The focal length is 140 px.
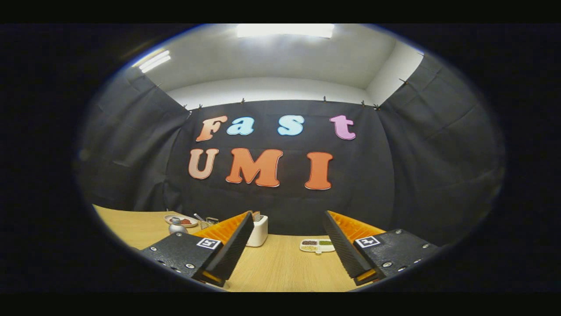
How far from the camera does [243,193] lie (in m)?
0.942

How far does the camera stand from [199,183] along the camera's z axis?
1039mm

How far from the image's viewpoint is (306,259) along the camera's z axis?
1.416 ft

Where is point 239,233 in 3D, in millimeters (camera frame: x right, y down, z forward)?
(-34, 61, 95)

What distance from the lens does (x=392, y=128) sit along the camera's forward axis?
0.811 m

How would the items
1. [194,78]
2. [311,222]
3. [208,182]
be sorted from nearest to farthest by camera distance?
[311,222], [208,182], [194,78]

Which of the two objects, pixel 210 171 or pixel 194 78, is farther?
pixel 194 78

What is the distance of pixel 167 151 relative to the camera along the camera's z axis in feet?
3.641

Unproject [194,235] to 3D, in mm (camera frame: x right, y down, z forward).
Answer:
(-58, 54, 69)

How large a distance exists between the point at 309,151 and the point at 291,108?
45.9cm

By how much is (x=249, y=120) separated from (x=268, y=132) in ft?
0.800

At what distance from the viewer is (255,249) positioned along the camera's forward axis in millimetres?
502

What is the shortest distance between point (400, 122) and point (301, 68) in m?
1.145

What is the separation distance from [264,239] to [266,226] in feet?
0.280

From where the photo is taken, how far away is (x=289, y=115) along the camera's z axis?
1.069m

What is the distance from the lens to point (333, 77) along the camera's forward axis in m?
1.243

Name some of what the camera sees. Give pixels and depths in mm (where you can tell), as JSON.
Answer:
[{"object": "wooden table", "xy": [280, 267], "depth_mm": 374}, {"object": "small white divided dish", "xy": [317, 245], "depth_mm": 553}, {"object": "wire rack", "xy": [211, 222]}, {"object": "white holder", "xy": [258, 230], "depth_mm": 512}, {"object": "small grey pot", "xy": [177, 226]}]

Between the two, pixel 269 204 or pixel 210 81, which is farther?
pixel 210 81
